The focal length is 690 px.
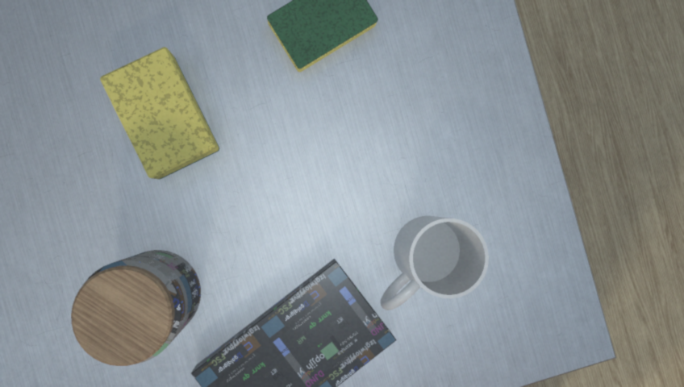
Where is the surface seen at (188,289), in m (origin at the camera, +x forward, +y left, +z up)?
(0.601, 0.133, -0.083)

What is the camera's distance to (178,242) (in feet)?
2.204

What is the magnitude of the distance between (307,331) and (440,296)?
0.439 ft

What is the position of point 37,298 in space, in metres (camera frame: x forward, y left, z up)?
(0.663, 0.291, -0.101)

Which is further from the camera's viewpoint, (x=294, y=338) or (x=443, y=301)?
(x=443, y=301)

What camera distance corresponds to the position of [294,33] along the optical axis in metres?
0.657

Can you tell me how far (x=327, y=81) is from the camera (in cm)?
68.2

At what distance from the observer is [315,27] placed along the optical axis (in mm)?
658

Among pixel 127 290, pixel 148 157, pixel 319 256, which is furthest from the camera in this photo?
pixel 319 256

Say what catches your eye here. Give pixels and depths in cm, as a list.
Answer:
- jar [135,307]: 52.9 cm
- sponge [319,27]: 65.8 cm
- box [302,339]: 64.3 cm

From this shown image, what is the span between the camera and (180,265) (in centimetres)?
62.5

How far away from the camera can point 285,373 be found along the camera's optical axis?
0.642m

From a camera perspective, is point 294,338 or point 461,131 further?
point 461,131

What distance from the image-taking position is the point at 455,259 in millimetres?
684

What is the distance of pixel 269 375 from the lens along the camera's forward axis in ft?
2.102

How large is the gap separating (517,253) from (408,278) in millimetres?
119

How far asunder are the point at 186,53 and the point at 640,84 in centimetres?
101.9

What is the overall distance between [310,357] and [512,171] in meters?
0.270
